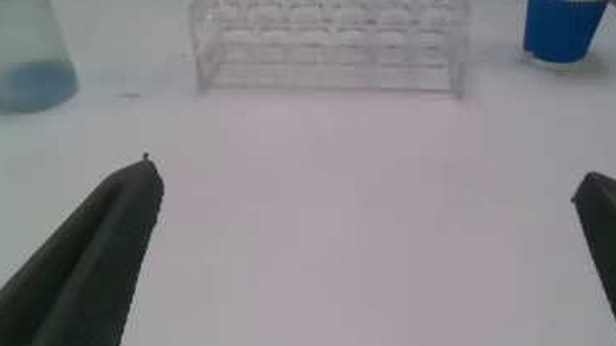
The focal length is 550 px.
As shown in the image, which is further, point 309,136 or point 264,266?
point 309,136

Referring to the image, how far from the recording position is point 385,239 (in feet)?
1.155

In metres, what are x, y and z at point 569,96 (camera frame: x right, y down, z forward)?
(0.230, -0.067, 0.476)

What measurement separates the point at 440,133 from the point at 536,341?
19.7 cm

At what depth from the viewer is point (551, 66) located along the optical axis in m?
0.520

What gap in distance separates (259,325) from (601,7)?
1.342 feet

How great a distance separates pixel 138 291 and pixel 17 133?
22.4cm

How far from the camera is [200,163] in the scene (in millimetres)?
423

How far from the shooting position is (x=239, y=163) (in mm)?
421

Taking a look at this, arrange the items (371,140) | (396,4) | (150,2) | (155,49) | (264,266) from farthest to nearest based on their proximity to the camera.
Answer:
(150,2), (155,49), (396,4), (371,140), (264,266)

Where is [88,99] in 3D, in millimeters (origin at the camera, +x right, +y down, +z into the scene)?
(-200, -66, 506)

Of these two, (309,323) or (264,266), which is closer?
(309,323)

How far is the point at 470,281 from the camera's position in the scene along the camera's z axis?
12.66 inches

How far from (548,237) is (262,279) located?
186 mm

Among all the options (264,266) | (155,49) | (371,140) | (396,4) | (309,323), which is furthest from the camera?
(155,49)

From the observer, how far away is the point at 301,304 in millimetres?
315

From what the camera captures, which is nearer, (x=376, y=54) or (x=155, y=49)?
(x=376, y=54)

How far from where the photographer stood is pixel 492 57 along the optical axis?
53.6 centimetres

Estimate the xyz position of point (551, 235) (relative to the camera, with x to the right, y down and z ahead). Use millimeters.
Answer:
(159, 41, 348)

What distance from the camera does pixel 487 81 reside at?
50.2 cm

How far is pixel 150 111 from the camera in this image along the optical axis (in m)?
0.486

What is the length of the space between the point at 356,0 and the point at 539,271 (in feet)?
0.994

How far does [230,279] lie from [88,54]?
357 millimetres
